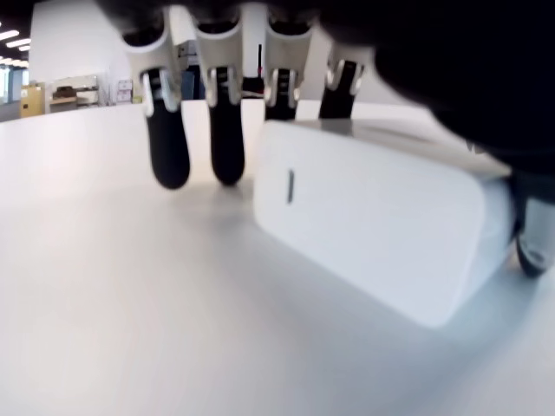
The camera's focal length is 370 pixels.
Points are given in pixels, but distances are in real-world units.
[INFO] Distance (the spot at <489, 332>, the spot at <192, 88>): 5.017 m.
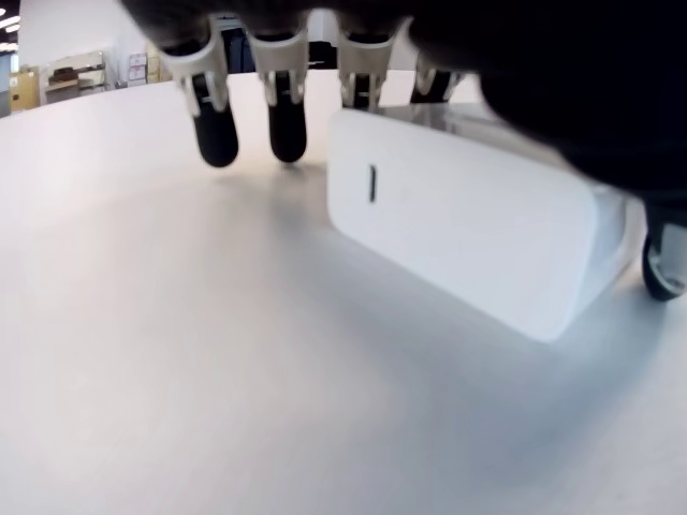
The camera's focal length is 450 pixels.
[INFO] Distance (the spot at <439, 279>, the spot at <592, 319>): 0.033 m.
